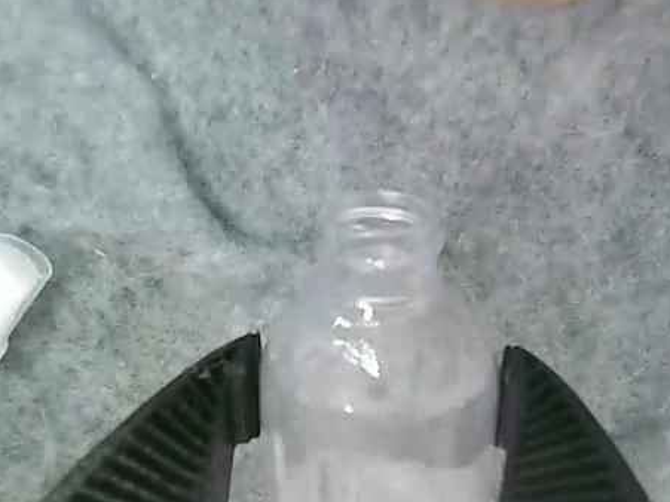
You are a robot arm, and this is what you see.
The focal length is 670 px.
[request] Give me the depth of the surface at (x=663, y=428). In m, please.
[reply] 0.206
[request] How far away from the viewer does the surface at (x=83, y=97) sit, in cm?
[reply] 16.9
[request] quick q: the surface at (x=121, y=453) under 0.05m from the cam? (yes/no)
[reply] no
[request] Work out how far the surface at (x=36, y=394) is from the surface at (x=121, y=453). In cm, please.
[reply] 11.0
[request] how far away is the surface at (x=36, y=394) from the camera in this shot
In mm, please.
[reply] 191
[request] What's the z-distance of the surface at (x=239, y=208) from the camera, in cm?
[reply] 18.0
